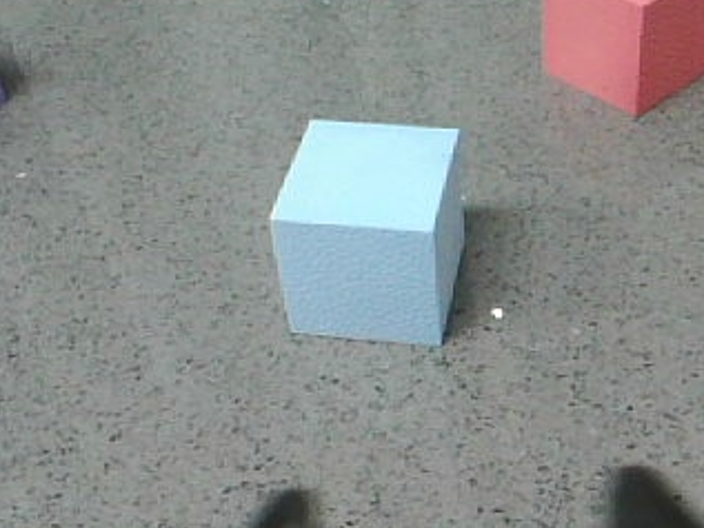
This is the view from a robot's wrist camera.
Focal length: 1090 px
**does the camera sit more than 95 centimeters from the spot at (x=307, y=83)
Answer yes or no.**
No

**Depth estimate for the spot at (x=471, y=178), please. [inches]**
19 inches from the camera.

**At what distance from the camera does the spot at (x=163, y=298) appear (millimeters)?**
Depth: 454 millimeters.

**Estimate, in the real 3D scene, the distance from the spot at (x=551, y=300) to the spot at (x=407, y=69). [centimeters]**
Somewhere around 18 centimeters.

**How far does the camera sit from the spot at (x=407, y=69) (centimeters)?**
Its depth is about 56 centimeters.

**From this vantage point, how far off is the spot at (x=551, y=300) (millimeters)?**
The camera is 425 millimeters from the spot at (x=551, y=300).

